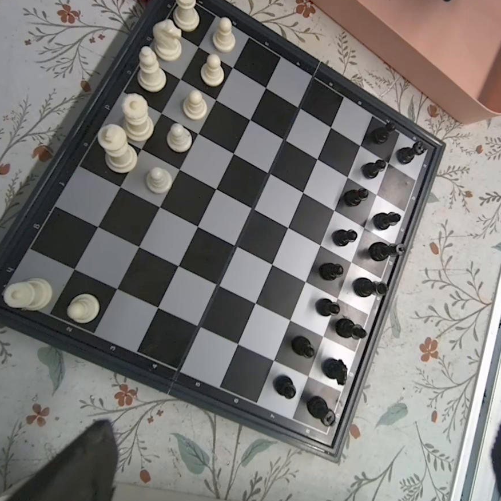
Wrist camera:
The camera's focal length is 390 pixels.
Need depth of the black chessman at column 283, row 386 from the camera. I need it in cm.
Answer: 25.0 centimetres
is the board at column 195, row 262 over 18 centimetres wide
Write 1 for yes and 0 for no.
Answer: 1
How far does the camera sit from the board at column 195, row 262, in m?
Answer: 0.258 metres
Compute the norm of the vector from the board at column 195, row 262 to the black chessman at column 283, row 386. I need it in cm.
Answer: 9.5 centimetres
